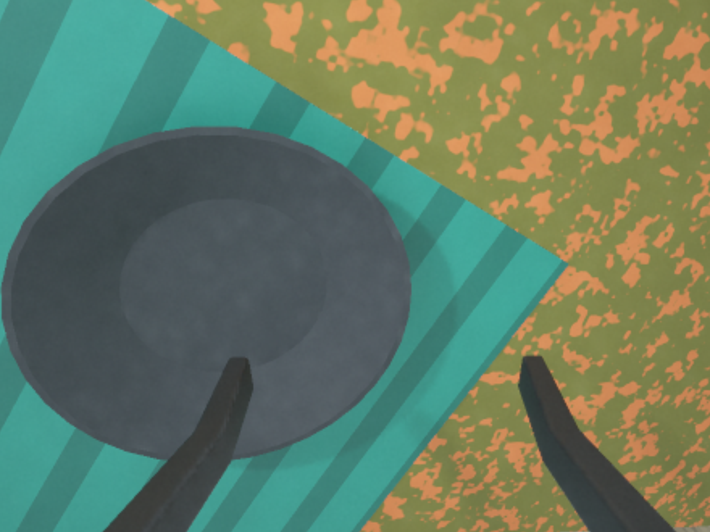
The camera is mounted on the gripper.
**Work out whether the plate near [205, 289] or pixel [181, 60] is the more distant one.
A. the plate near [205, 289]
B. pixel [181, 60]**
A. the plate near [205, 289]

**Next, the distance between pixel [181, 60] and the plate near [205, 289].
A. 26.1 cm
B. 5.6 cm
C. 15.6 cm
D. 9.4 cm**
D. 9.4 cm

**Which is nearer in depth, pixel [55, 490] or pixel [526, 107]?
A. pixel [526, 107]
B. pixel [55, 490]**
A. pixel [526, 107]

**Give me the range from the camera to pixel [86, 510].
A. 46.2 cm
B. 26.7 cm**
B. 26.7 cm

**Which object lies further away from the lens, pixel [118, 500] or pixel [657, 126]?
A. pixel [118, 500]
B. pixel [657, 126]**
A. pixel [118, 500]

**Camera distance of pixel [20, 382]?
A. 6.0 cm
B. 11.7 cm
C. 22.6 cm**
C. 22.6 cm

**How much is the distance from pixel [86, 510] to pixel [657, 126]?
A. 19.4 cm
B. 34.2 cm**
B. 34.2 cm

